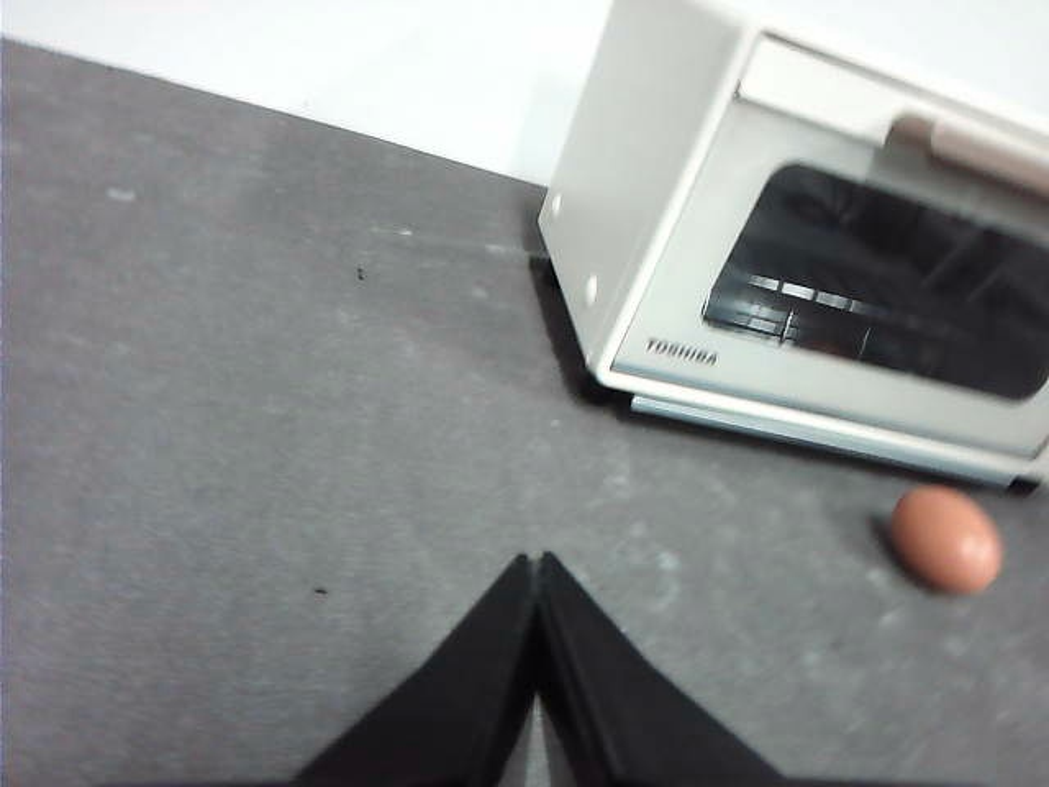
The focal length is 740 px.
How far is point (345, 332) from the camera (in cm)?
40.0
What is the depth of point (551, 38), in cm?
66.2
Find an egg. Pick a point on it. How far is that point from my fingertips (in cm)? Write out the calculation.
Where the fingertips would meet: pixel (542, 573), depth ≈ 12.3 cm
Egg: pixel (946, 538), depth ≈ 37.7 cm
Forward = object depth - fingertip depth = 37.7 - 12.3 = 25.4 cm
Right of the fingertips ≈ 20.5 cm
Down from the fingertips ≈ 4.3 cm
Total distance = √(forward² + right² + down²) = √(25.4² + 20.5² + 4.3²) = 32.9 cm
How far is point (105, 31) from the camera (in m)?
0.608
